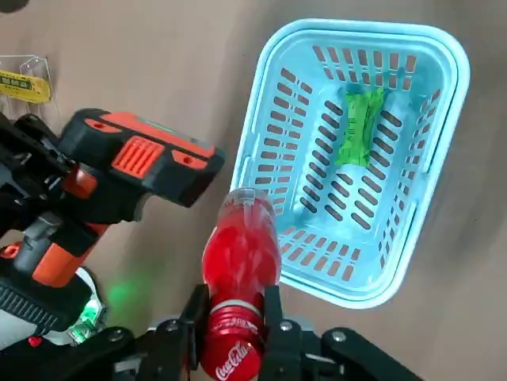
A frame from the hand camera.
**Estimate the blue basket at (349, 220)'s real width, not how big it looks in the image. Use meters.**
0.233 meters

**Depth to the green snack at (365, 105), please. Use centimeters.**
46.9 centimeters

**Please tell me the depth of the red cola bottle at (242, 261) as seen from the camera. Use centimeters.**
16.2 centimeters

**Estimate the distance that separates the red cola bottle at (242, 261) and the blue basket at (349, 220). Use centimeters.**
40.8 centimeters

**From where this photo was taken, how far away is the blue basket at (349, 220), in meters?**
0.532 meters

